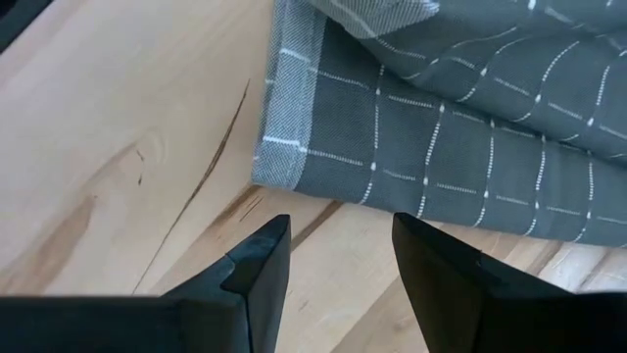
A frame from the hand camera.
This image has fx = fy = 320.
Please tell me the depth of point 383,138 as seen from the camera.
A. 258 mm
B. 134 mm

B

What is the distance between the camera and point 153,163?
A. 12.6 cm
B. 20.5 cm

A

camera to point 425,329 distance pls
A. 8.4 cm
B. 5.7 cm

A

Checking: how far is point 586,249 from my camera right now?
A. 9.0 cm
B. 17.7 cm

B

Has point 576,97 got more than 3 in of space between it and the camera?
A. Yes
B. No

A

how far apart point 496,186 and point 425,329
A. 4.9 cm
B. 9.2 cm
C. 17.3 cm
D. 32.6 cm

B

